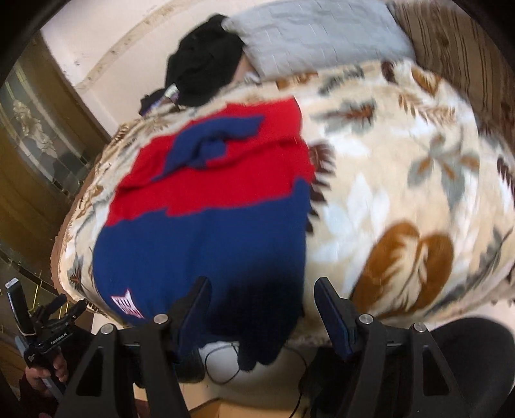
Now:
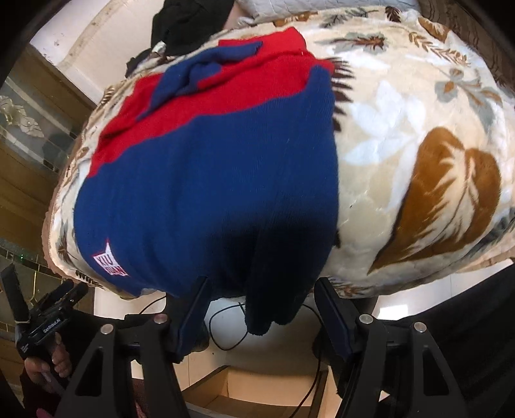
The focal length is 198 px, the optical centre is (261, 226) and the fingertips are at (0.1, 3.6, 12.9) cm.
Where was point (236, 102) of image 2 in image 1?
[238, 195]
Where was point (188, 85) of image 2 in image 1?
[198, 158]
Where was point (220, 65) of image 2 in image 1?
[226, 145]
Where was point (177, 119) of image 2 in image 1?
[189, 198]
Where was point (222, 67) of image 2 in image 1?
[228, 147]
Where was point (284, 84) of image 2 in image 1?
[275, 183]
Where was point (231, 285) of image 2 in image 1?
[227, 332]
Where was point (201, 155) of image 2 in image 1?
[210, 244]
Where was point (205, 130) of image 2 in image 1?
[213, 221]
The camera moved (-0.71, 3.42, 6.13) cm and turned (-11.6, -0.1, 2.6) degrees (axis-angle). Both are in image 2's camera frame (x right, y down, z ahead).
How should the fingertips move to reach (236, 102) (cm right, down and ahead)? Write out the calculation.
In image 1: (238, 195)
Lens distortion: too large to triangulate
Depth by eye ≈ 14.8 cm
Right of the camera ≈ -2.2 cm
Down from the camera ≈ -10.9 cm
From the fingertips = (right, down, depth) - fingertips = (-2.2, -10.9, 14.8) - (0.1, 3.6, 12.9) = (-2.3, -14.5, 1.9) cm
If I closed now, would that point be between the fingertips? no
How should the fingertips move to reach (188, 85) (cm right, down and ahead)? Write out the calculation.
In image 1: (198, 158)
Lens distortion: too large to triangulate
Depth by eye ≈ 20.7 cm
Right of the camera ≈ -10.0 cm
Down from the camera ≈ -19.5 cm
From the fingertips = (right, down, depth) - fingertips = (-10.0, -19.5, 20.7) - (0.1, 3.6, 12.9) = (-10.1, -23.1, 7.8) cm
If I closed now, would that point be between the fingertips? no
